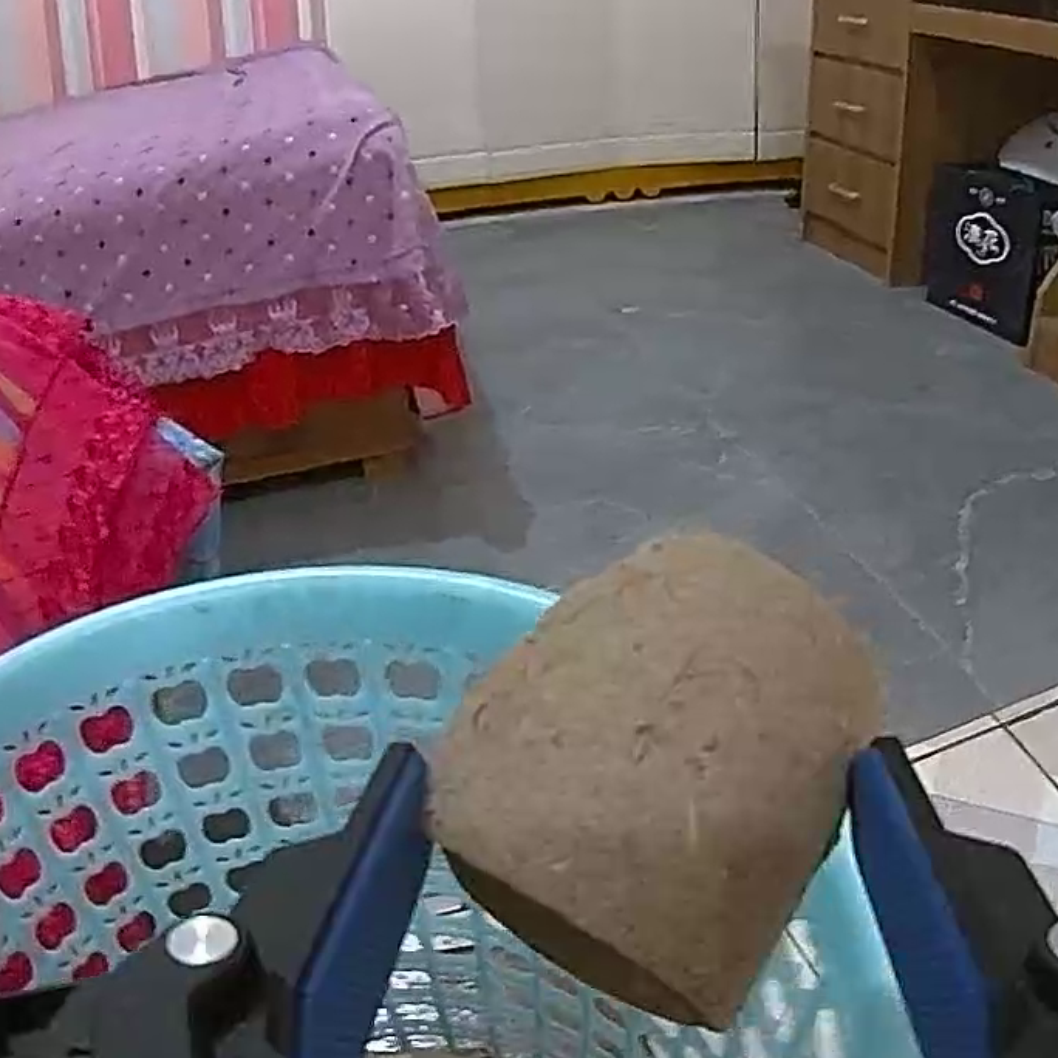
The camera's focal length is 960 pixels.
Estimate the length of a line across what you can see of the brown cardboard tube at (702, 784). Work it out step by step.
Physical span ≈ 4.9 cm
Edges: (491, 666), (824, 853)
Span in pixels = √((824 - 491)² + (853 - 666)²) = 382 px
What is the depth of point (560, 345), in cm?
168.4
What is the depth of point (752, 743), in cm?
11.1
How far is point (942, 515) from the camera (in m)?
1.21
